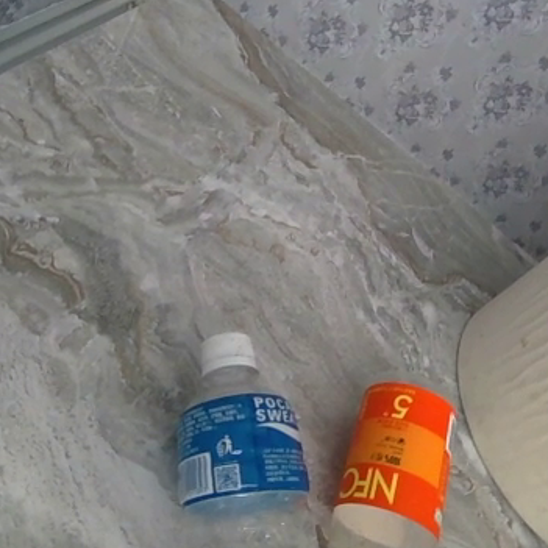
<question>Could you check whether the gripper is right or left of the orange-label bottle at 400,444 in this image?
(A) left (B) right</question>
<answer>A</answer>
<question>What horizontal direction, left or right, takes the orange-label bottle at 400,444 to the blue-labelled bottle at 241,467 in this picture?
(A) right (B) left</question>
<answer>B</answer>
